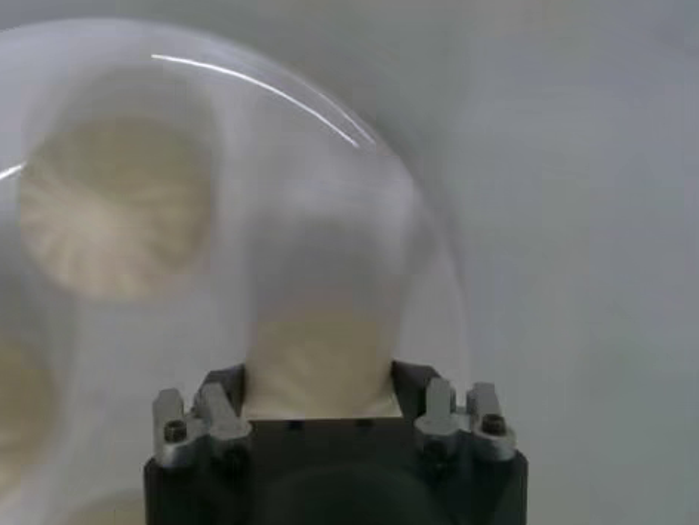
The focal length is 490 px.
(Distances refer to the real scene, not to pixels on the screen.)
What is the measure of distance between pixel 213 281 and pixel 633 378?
26.8cm

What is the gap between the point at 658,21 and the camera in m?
0.328

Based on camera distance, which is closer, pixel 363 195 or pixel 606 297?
pixel 363 195

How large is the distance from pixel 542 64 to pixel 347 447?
259mm

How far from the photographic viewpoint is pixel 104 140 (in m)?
0.215

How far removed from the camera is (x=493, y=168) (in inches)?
11.53

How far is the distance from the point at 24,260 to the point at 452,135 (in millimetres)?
232

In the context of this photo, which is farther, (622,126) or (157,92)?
(622,126)

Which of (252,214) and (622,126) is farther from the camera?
(622,126)

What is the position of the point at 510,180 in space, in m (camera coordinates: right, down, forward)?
(0.094, -0.048, 0.296)

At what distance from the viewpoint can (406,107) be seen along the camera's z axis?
0.276 m

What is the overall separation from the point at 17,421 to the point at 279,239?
0.479 feet

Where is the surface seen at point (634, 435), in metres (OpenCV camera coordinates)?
(0.180, 0.110, 0.322)

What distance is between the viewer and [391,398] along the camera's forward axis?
0.764 ft

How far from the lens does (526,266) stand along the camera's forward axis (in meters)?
0.299

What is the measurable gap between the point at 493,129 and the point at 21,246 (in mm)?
258

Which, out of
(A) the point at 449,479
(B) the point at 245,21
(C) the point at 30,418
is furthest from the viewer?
(B) the point at 245,21

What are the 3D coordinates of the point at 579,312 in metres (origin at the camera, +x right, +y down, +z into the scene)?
(0.140, 0.030, 0.310)

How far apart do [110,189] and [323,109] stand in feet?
0.351

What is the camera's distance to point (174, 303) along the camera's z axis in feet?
0.769

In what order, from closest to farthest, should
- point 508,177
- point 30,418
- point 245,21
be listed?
point 30,418, point 245,21, point 508,177

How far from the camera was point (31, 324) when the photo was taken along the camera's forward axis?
0.214 meters

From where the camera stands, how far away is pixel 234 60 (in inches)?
8.78
